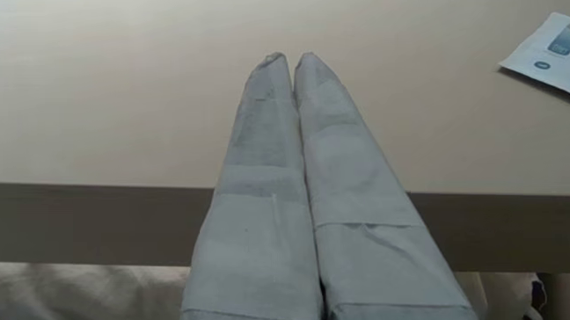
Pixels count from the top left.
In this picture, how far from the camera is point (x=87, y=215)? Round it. approx. 39 cm
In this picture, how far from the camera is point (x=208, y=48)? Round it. approx. 49 cm
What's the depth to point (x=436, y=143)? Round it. approx. 42 cm
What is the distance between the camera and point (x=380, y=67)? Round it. approx. 48 cm
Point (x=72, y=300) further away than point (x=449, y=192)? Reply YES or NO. YES
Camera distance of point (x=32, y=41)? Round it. approx. 48 cm
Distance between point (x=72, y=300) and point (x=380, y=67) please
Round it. approx. 48 cm
